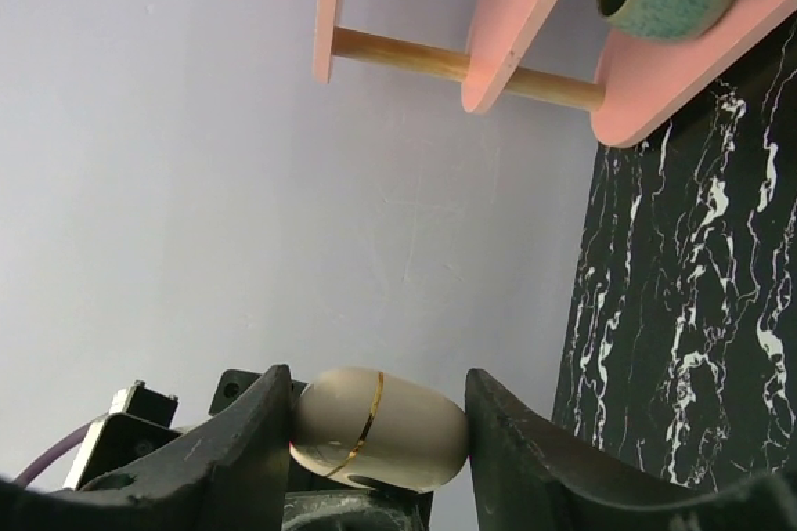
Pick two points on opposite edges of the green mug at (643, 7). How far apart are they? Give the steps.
Physical size ≈ 10.2 cm
Endpoints: (598, 7), (728, 7)
Size in the image = 728 − 598 = 130 px
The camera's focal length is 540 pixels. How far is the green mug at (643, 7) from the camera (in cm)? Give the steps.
Depth = focal length × physical size ÷ size in the image = 540 × 10.2 ÷ 130 = 42.4 cm
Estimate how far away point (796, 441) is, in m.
0.356
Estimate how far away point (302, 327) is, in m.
0.712
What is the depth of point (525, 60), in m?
0.690
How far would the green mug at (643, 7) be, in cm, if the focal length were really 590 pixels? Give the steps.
Depth = focal length × physical size ÷ size in the image = 590 × 10.2 ÷ 130 = 46.3 cm
